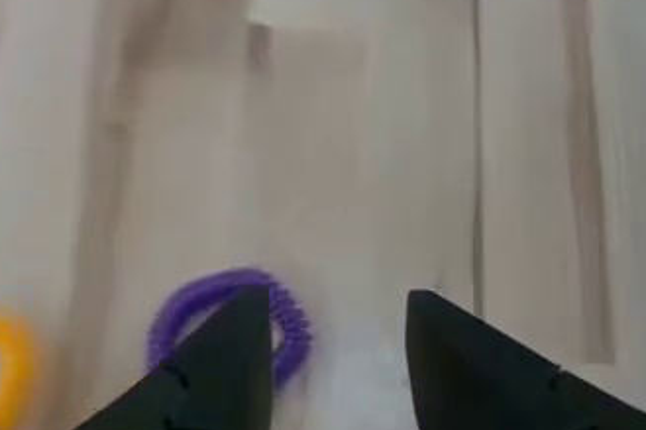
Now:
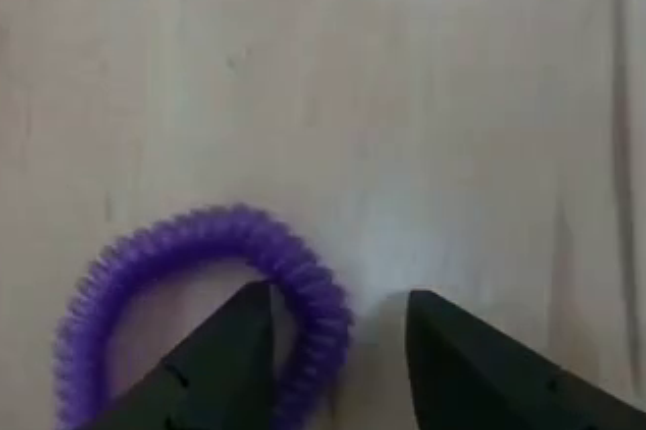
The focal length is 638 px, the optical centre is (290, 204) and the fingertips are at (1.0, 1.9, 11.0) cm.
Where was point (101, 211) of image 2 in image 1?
[179, 265]
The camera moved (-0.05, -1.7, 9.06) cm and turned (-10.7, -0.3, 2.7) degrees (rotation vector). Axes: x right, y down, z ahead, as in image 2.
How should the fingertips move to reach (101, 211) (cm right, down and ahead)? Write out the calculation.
Match in image 1: (179, 265)
Lens distortion: small
Corrected for the turn = (179, 265) rotated by (10.7, 0.3, -2.7) degrees = (183, 151)
Parallax in x = 183 - 101 = 82 px
Pixels from centre = 183 - 290 = -107 px
Depth = (focal length * move right - pixels from centre * move ahead) / parallax = (638 * (-0.05) - (-107) * 9.06) / 82 = (-31.9 - (-969.42)) / 82 = 937.52 / 82 = 11.4 cm
Right of the camera = (x - centre x) * depth / focal length = (101 - 290) * 11.4 / 638 = -3.4 cm
Down from the camera = (y - centre y) * depth / focal length = (211 - 204) * 11.4 / 638 = 0.1 cm
Offset = (right, down, depth) - fingertips = (-3.4, 0.1, 11.4) - (1.0, 1.9, 11.0) = (-4.4, -1.8, 0.4) cm
Would closing now pinch that exact spot? maybe
